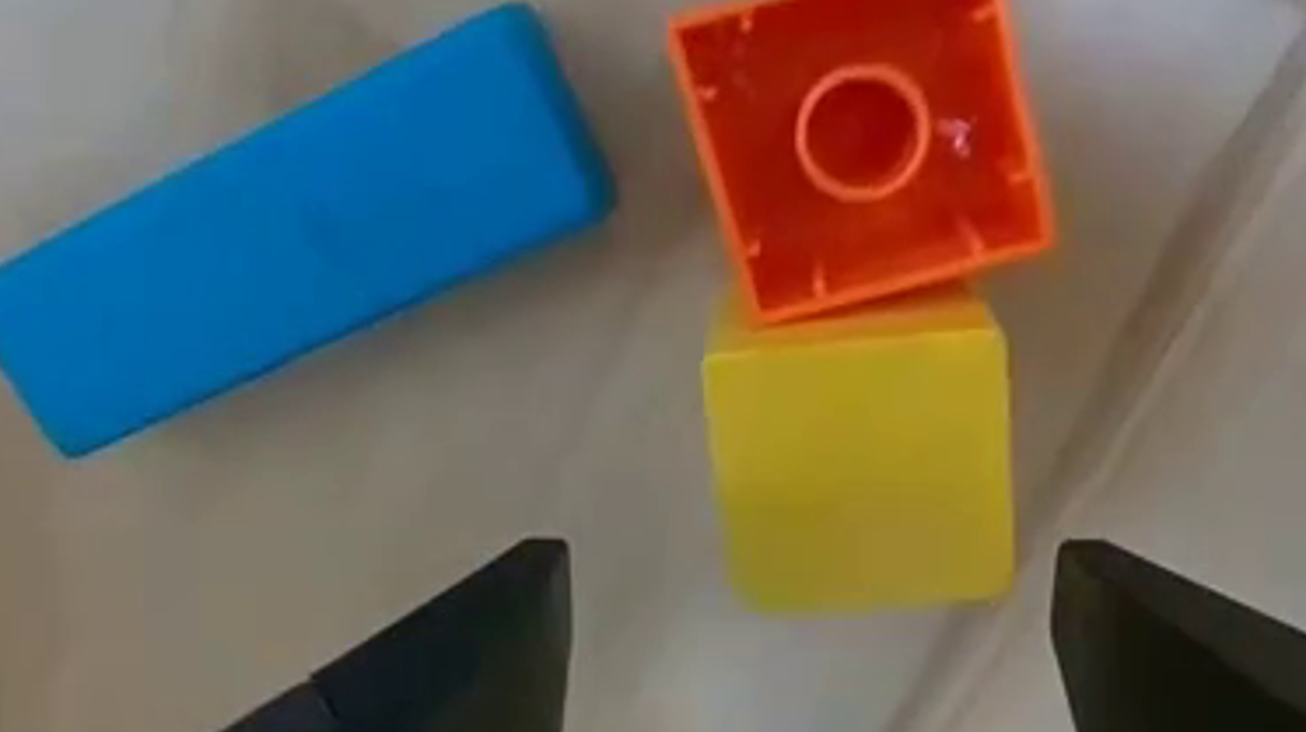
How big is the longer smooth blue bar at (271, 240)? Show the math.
Actual size ≈ 7.6 cm
Endpoints: (1, 366), (576, 100)
Apparent size = √((576 - 1)² + (366 - 100)²) = 634 px
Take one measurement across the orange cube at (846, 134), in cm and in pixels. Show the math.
Actual size ≈ 3.1 cm
Endpoints: (704, 170), (1020, 91)
Apparent size = √((1020 - 704)² + (170 - 91)²) = 326 px
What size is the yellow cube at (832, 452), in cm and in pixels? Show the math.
Actual size ≈ 2.9 cm
Endpoints: (716, 460), (1009, 441)
Apparent size = √((1009 - 716)² + (460 - 441)²) = 294 px
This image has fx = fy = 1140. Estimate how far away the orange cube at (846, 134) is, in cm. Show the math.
Depth = focal length · actual size / apparent size = 1140 · 3.1 / 326 = 10.8 cm
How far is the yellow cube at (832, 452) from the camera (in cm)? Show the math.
Depth = focal length · actual size / apparent size = 1140 · 2.9 / 294 = 11.2 cm
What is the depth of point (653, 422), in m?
0.15
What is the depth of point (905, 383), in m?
0.11
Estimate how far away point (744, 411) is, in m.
0.11
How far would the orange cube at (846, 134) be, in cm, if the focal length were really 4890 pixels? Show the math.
Depth = focal length · actual size / apparent size = 4890 · 3.1 / 326 = 46.5 cm
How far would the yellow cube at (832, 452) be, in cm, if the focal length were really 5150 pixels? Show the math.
Depth = focal length · actual size / apparent size = 5150 · 2.9 / 294 = 50.8 cm
